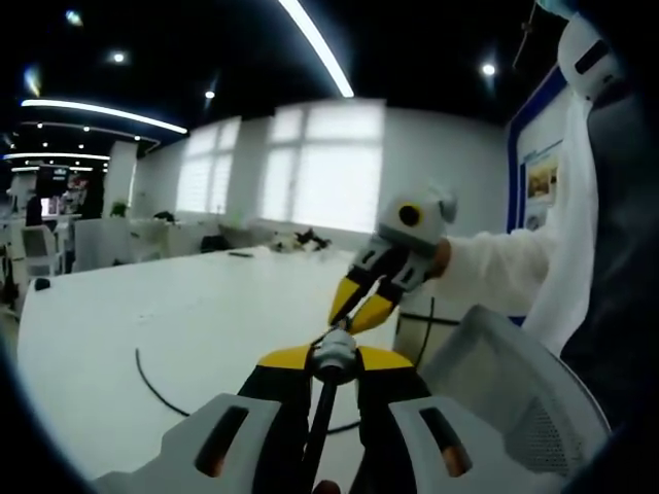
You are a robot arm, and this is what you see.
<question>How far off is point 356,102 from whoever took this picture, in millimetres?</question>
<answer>2348</answer>
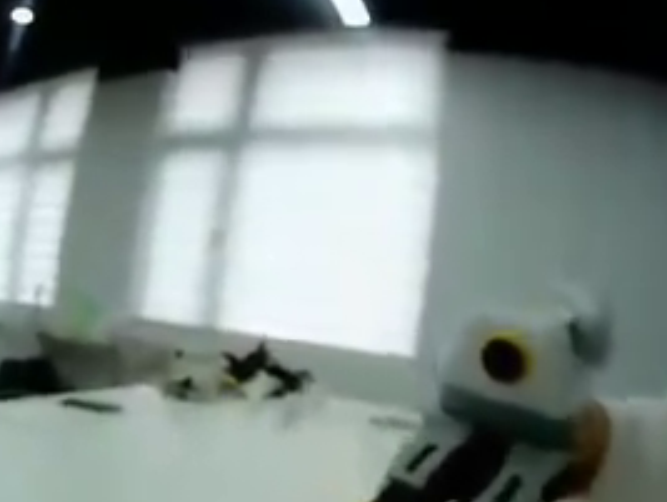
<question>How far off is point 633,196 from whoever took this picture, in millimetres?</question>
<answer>2301</answer>
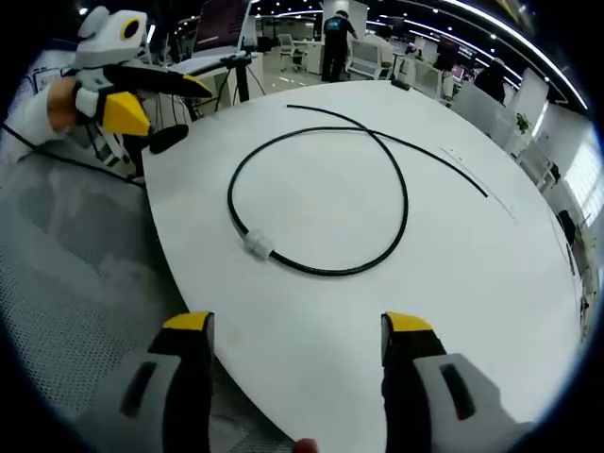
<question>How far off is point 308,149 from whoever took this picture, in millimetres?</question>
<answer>323</answer>
